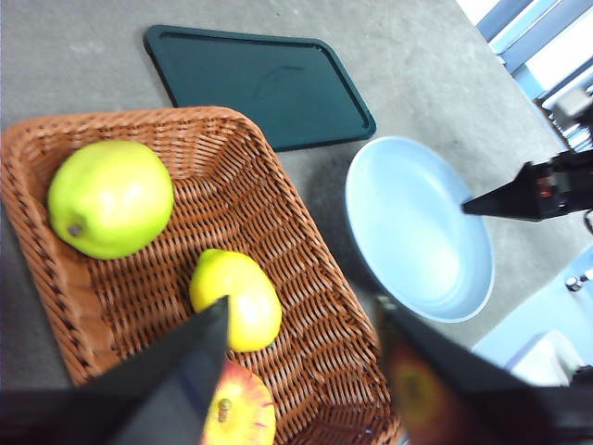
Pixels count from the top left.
[request] To aim straight at the black tray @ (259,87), how far up or down in the gripper frame should the gripper travel in metres?
[reply] 0.047 m up
[request] How far ahead of your fingertips is the black tray, counting only the way the gripper faces in metres?
[reply] Around 0.408 m
[request] How much left-right adjustment before the fingers are lined up with the black tray in metres?
[reply] 0.052 m to the left
[request] Figure out whether the lemon lies left or right of the hand.
[reply] Left
[request] How far forward until the jaws are level with the lemon in metres?
[reply] Around 0.144 m
